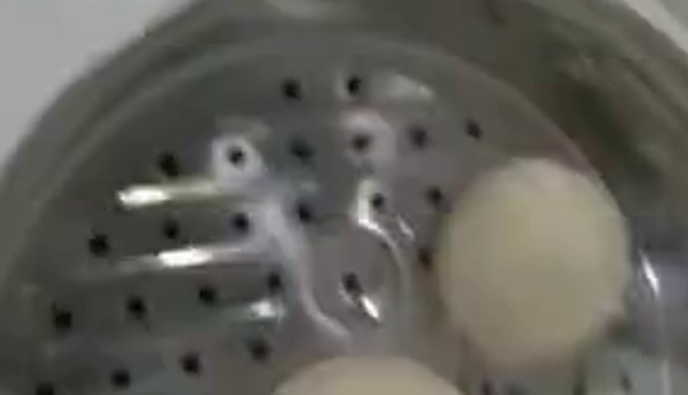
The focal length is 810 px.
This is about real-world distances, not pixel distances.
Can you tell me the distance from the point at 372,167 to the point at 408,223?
0.03 meters

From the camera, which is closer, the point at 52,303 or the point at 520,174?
the point at 52,303

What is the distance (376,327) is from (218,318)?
0.201ft

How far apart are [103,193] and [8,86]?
0.18 metres

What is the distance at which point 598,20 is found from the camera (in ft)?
0.89

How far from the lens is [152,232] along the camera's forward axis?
0.28m

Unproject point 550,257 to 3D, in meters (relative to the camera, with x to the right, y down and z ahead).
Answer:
(0.072, 0.021, 0.283)

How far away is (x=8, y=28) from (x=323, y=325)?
244 mm

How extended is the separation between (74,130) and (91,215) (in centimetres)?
6.5

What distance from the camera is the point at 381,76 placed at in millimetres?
317

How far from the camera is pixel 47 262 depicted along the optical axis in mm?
263

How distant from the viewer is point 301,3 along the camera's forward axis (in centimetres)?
26.8

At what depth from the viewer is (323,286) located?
29.8 cm

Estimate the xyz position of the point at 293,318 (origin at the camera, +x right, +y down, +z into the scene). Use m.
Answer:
(-0.018, 0.044, 0.292)

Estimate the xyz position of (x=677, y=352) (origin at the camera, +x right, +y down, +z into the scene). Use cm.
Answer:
(14.3, 6.6, 34.1)

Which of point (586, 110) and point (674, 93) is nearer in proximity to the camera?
point (674, 93)

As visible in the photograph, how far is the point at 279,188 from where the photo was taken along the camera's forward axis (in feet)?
0.97

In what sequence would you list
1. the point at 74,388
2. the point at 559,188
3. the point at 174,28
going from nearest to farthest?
the point at 174,28, the point at 74,388, the point at 559,188

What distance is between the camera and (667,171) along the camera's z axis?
0.32 m

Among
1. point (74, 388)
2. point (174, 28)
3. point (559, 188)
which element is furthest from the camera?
point (559, 188)

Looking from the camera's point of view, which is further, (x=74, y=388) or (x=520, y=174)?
(x=520, y=174)

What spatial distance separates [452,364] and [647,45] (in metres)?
0.13

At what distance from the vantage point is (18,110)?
417 mm
